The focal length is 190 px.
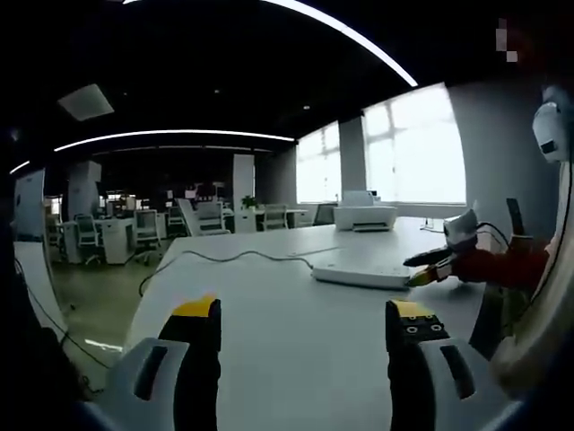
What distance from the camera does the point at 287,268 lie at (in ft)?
1.72

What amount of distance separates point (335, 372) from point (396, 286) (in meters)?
0.25

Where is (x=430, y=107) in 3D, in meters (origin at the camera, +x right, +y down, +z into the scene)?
(1.954, -1.601, 1.949)

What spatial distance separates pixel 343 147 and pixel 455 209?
95.23 inches

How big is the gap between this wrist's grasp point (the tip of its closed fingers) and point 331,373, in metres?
0.14

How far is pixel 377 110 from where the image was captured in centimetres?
279.5

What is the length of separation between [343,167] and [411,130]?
155.1 centimetres

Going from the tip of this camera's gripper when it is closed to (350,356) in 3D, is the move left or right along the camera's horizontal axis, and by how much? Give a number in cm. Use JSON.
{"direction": "right", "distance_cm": 6.6}

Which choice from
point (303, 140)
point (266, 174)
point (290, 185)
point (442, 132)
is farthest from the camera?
point (266, 174)

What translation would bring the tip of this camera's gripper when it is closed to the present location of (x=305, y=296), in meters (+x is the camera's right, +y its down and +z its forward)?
(0.014, 0.114, 0.231)

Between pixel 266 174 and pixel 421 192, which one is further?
pixel 266 174

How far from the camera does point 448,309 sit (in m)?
0.22

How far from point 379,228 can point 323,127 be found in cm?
354.1

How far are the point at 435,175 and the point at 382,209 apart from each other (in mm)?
1782

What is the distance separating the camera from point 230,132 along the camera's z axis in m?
3.73

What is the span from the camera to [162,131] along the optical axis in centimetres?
291.1

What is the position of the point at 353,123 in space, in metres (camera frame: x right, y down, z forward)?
(1.046, -1.763, 3.229)

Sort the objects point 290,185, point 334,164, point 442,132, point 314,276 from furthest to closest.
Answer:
1. point 290,185
2. point 334,164
3. point 442,132
4. point 314,276

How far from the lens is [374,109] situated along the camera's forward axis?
283.4cm

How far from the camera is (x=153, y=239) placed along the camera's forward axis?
2497 mm

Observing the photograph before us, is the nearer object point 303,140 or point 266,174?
point 303,140

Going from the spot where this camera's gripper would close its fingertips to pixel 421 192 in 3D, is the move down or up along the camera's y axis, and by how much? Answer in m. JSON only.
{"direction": "up", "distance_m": 0.382}

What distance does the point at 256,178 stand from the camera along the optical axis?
6.42 metres

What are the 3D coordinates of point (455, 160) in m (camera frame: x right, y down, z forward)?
(2.118, -0.745, 1.832)

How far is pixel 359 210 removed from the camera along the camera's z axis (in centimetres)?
117.2

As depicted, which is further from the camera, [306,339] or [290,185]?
[290,185]

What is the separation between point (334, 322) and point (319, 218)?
285.4 centimetres
